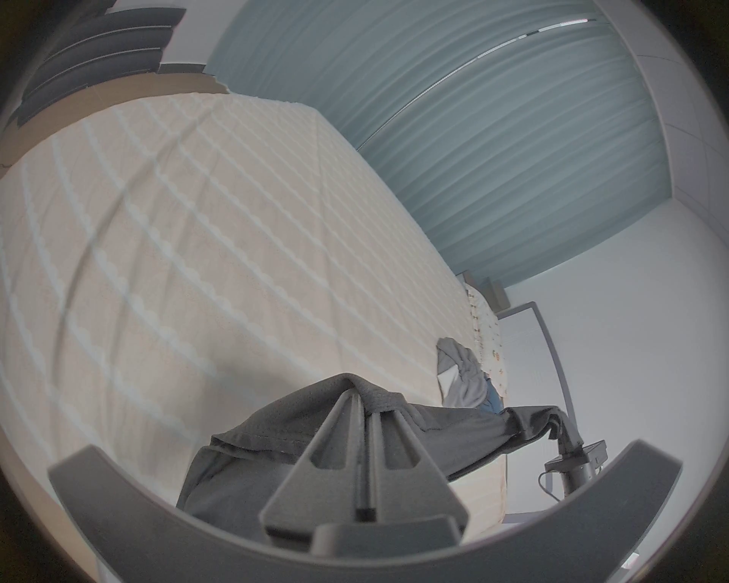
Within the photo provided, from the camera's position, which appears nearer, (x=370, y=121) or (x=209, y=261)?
(x=209, y=261)

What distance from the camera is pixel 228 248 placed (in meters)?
0.258

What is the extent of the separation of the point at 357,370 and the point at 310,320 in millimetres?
130

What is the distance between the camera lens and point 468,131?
3.025 feet

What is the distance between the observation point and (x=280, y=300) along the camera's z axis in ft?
0.968

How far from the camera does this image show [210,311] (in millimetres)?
211

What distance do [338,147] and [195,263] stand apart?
2.682 feet

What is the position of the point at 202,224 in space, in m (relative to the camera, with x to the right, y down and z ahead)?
(-0.244, -0.102, 0.238)

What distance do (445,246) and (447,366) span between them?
1.175 metres

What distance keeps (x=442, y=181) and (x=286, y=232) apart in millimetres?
1253

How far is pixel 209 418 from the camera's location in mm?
161

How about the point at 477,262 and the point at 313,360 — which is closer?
the point at 313,360

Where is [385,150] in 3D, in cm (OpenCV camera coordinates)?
(14.6, -93.9, 113.8)

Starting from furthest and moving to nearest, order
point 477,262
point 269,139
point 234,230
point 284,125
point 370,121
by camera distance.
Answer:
1. point 477,262
2. point 370,121
3. point 284,125
4. point 269,139
5. point 234,230

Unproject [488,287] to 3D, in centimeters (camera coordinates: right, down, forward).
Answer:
(115.4, -3.1, 164.8)

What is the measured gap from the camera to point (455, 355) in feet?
1.981

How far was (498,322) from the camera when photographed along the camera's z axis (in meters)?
1.426

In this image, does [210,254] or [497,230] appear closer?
[210,254]

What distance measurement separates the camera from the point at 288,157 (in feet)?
1.508

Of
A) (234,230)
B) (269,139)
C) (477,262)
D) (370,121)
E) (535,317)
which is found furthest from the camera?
(477,262)

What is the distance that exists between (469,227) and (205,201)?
1.569m

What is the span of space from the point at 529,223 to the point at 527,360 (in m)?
1.006

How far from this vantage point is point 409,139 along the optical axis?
1.054 meters
